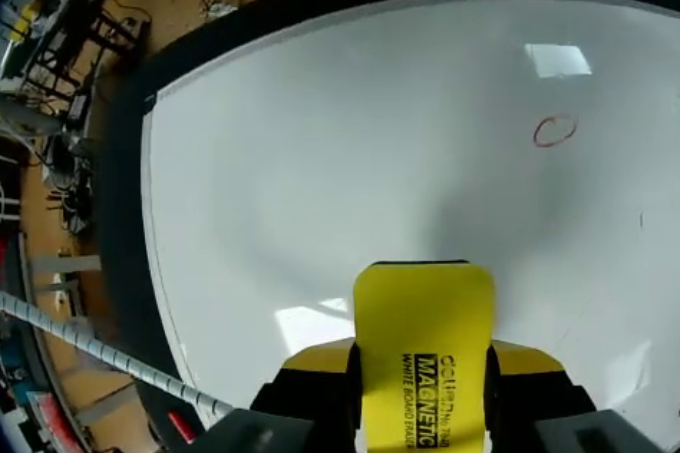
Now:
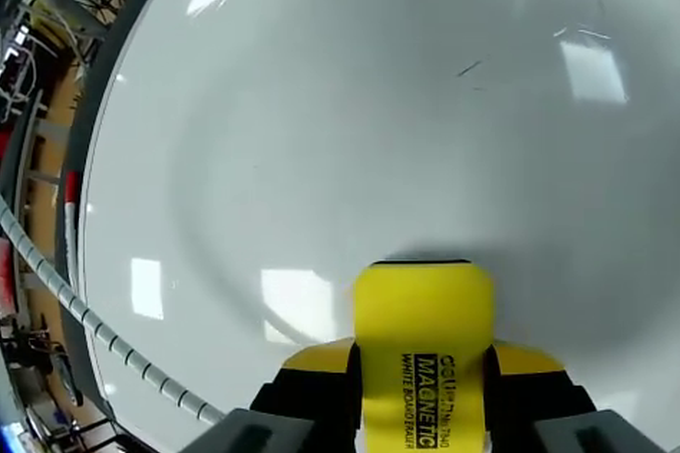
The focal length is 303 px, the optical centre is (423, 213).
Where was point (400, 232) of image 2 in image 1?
hidden
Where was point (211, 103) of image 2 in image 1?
hidden
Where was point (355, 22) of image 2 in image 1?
hidden
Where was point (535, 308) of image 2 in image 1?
hidden
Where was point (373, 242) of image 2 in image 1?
hidden
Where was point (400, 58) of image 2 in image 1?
hidden
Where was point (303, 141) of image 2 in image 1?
hidden
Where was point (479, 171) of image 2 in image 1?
hidden
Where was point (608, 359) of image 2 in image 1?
hidden
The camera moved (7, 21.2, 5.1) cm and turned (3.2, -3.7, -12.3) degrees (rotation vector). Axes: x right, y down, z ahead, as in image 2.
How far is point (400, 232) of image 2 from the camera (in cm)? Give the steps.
In image 1: hidden, so can't triangulate
Depth by eye: about 13.4 cm
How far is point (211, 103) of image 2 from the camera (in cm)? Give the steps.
In image 1: hidden, so can't triangulate
Depth by eye: about 14.5 cm
